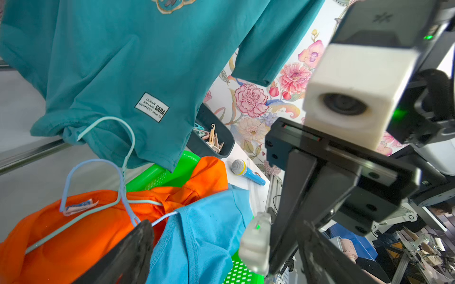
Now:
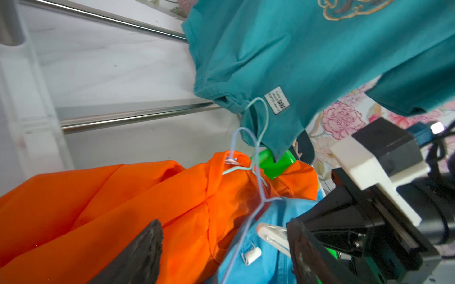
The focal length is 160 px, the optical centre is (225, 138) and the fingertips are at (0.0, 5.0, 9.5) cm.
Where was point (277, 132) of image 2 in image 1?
[164, 141]
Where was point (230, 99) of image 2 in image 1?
[67, 130]
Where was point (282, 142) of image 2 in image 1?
[171, 149]
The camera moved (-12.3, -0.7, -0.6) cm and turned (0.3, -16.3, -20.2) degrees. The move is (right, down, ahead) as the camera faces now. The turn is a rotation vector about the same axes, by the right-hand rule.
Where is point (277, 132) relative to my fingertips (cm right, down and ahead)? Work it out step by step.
Same point in image 1: (164, 141)
Lens distortion: small
Without the rotation = (164, 141) rotated by (-0.3, 16.3, 20.2) degrees = (214, 129)
Disparity in x = 214 - 277 = -63 px
Pixels from centre = 214 - 225 = -11 px
Depth = (focal length × move right - pixels from centre × move ahead) / disparity = (160 × (-12.3) - (-11) × (-0.6)) / (-63) = (-1968 - 6.6) / (-63) = -1974.6 / (-63) = 31.3 cm
Right of the camera = (x - centre x) × depth / focal length = (277 - 225) × 31.3 / 160 = 10.2 cm
Down from the camera = (y - centre y) × depth / focal length = (132 - 138) × 31.3 / 160 = -1.2 cm
Offset = (right, down, depth) - fingertips = (10.2, -1.2, 31.3) - (0.0, 5.0, 9.5) = (10.2, -6.2, 21.8) cm
If I closed now, would that point be between the fingertips? no
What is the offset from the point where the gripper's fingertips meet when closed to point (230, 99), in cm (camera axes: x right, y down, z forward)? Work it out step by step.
Same point in image 1: (67, 130)
Lens distortion: small
Without the rotation = (67, 130) rotated by (-0.3, 16.3, 20.2) degrees = (147, 95)
Disparity in x = 147 - 230 = -83 px
Pixels from centre = 147 - 225 = -78 px
Depth = (focal length × move right - pixels from centre × move ahead) / disparity = (160 × (-12.3) - (-78) × (-0.6)) / (-83) = (-1968 - 46.8) / (-83) = -2014.8 / (-83) = 24.3 cm
Right of the camera ≈ 0.8 cm
Down from the camera ≈ -5.6 cm
Offset = (right, down, depth) - fingertips = (0.8, -5.6, 24.3) - (0.0, 5.0, 9.5) = (0.8, -10.6, 14.8) cm
If I closed now, would that point be between the fingertips? no
